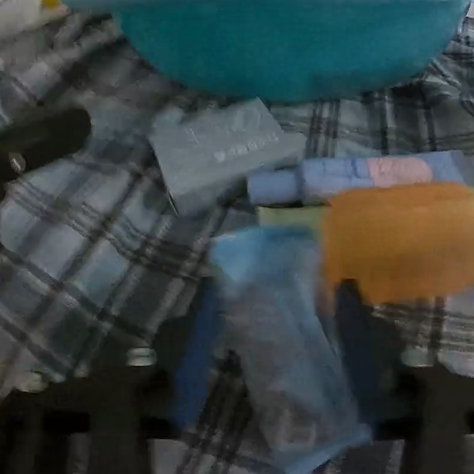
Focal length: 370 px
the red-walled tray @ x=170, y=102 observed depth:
Red-walled tray not visible.
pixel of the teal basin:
x=274, y=45
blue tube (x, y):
x=358, y=176
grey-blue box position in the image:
x=220, y=152
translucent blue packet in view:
YES.
